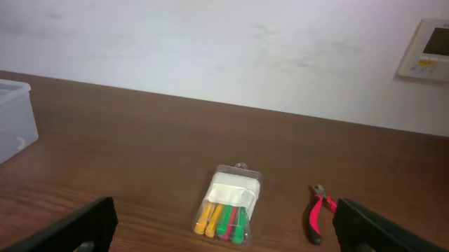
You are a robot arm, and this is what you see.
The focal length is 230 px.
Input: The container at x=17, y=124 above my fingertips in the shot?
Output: yes
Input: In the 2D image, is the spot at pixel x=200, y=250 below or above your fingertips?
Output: below
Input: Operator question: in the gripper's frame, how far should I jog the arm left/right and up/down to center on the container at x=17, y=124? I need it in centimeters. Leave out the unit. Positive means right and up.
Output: [-32.3, -7.5]
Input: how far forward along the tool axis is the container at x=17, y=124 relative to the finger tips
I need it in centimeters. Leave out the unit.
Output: 24.8
